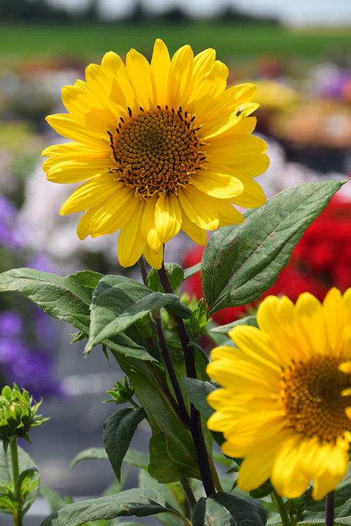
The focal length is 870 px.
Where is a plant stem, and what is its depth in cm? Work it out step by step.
Position in the image: (192, 409)
Opposite edges: (163, 263), (210, 494)
Size in the image = sqrt((210 - 163)^2 + (494 - 263)^2) = 236 px
Actual size: about 13.9 cm
Depth = focal length * actual size / size in the image = 870 * 13.9 / 236 = 51.2 cm
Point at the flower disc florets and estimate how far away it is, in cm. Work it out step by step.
Position in the image: (156, 151)
Opposite edges: (116, 176), (195, 127)
Size in the image = sqrt((195 - 116)^2 + (176 - 127)^2) = 93 px
Actual size: about 5.5 cm
Depth = focal length * actual size / size in the image = 870 * 5.5 / 93 = 51.5 cm
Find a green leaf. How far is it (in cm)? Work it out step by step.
Position in the image: (260, 245)
Opposite edges: (205, 298), (342, 181)
Size in the image = sqrt((342 - 205)^2 + (298 - 181)^2) = 180 px
Actual size: about 10.7 cm
Depth = focal length * actual size / size in the image = 870 * 10.7 / 180 = 51.7 cm
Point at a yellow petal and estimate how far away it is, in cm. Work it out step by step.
Position in the image: (160, 70)
Opposite edges: (160, 39), (162, 106)
Size in the image = sqrt((162 - 160)^2 + (106 - 39)^2) = 67 px
Actual size: about 3.9 cm
Depth = focal length * actual size / size in the image = 870 * 3.9 / 67 = 50.6 cm
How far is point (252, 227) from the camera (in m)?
0.522
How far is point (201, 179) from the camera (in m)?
0.505
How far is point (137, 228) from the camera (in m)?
0.492
